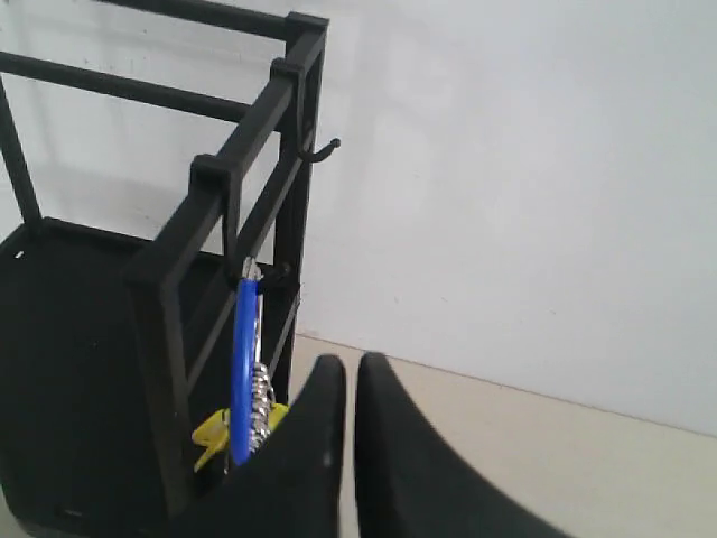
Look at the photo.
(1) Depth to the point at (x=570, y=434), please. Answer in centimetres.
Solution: Approximately 59.3 cm.
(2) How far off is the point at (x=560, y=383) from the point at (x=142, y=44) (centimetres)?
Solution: Approximately 53.1 cm.
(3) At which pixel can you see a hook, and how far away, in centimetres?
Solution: (x=275, y=276), 44.9 cm
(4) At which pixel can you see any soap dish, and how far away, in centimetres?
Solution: I can't find the soap dish in this picture.
